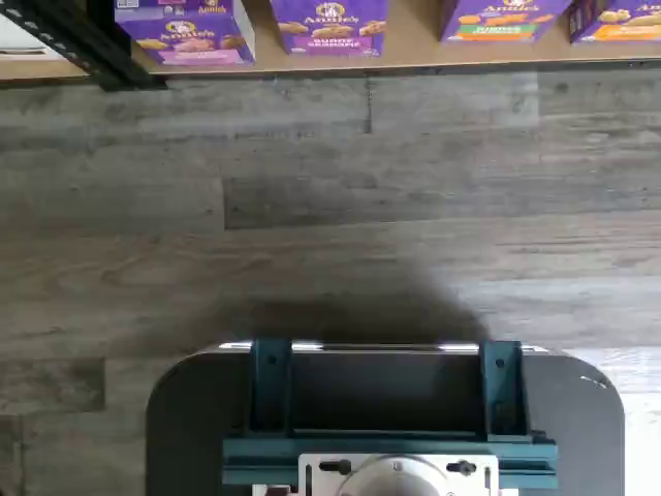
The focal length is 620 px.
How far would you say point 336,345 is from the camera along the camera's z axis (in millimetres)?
694

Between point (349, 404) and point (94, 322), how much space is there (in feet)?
1.74

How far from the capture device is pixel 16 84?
39.44 inches

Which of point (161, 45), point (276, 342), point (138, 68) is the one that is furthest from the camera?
point (138, 68)

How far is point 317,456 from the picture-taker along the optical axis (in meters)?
0.59

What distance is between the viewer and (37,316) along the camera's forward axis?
39.48 inches

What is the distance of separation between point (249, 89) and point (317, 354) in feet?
1.70

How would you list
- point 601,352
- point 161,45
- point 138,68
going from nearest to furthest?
1. point 161,45
2. point 138,68
3. point 601,352

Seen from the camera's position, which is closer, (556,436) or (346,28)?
(556,436)

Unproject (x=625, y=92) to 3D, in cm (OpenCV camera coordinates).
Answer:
(44.9, -26.1, 98.4)

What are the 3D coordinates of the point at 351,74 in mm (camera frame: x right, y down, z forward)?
(20, -293, 993)

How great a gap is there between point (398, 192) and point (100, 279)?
1.625 ft

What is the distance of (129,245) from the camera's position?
1.00m

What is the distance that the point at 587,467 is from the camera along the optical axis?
0.67 metres

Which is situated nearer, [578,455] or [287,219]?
[578,455]

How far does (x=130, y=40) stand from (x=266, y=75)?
0.21 metres

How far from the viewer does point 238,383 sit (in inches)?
26.06

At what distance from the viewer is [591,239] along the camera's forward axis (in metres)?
0.98

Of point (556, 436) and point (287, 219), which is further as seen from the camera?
point (287, 219)

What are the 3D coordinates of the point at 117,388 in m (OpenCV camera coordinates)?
(-0.354, 0.205, 0.998)

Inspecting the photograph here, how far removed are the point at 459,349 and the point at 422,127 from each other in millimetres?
443

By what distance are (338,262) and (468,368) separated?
1.231 ft

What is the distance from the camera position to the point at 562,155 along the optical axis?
985 millimetres
